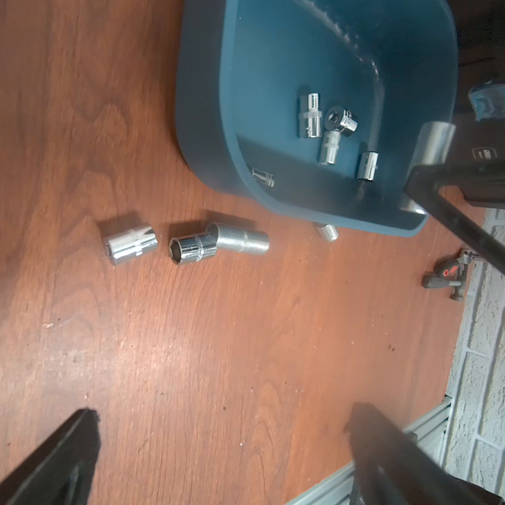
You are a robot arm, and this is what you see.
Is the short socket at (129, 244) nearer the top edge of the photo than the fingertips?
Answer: yes
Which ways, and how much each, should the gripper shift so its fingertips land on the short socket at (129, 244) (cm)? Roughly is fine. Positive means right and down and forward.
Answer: -5, -2, 8
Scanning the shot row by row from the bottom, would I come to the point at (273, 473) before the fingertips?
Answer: yes
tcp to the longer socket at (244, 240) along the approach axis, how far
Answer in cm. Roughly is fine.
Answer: 12
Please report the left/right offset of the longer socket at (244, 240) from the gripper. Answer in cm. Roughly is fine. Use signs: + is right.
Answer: 1
